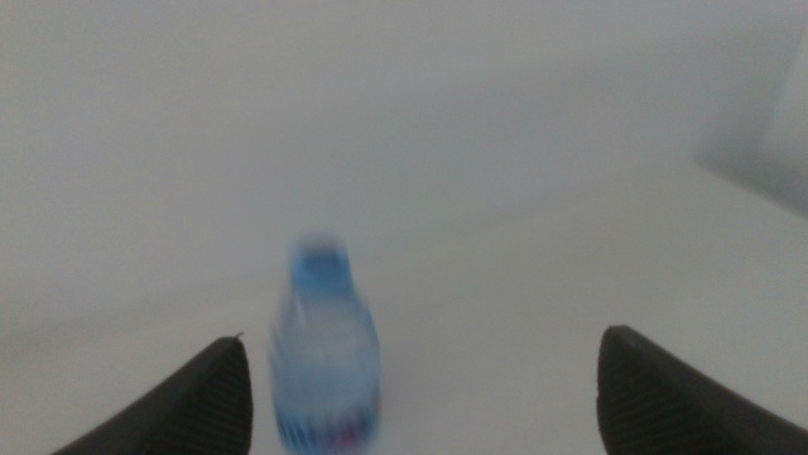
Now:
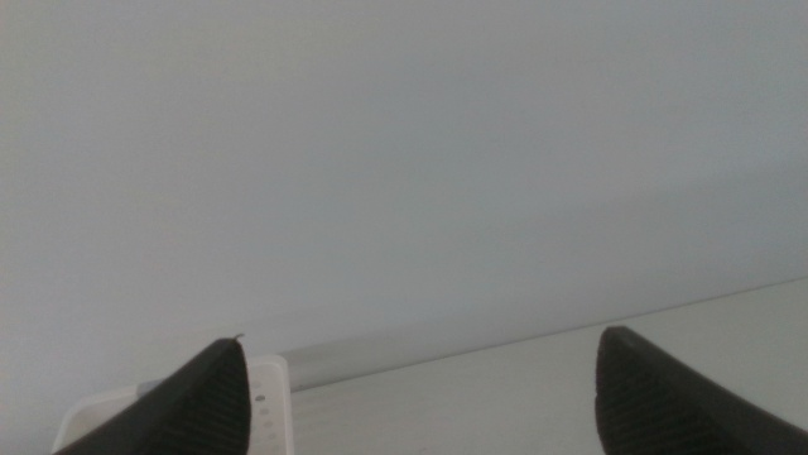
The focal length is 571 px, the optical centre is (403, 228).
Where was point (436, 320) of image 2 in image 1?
[160, 284]
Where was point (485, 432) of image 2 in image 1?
hidden
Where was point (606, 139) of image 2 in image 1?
[360, 25]
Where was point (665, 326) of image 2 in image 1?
[454, 268]
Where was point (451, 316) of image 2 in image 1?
[182, 277]
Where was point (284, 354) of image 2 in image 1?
out of view
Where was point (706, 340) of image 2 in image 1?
[496, 278]
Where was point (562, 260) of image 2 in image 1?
[325, 193]
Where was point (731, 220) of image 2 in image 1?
[514, 140]
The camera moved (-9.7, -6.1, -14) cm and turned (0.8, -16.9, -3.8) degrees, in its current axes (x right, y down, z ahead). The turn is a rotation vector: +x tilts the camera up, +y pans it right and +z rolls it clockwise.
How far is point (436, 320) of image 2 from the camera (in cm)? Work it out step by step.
Same point in image 1: (160, 284)
Lens distortion: small
With the camera's turn undone = (160, 284) rotated by (-0.8, 16.9, 3.8) degrees = (338, 278)
Parallax in x = 338 - 436 = -98 px
Pixels from centre = 338 - 403 = -65 px
Depth = (focal length * move right - pixels from centre * move ahead) / parallax = (571 * (-9.7) - (-65) * (-14)) / (-98) = (-5538.7 - 910) / (-98) = -6448.7 / (-98) = 65.8 cm
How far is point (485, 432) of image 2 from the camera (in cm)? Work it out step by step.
Same point in image 1: hidden, so can't triangulate
Depth by eye: about 61.4 cm
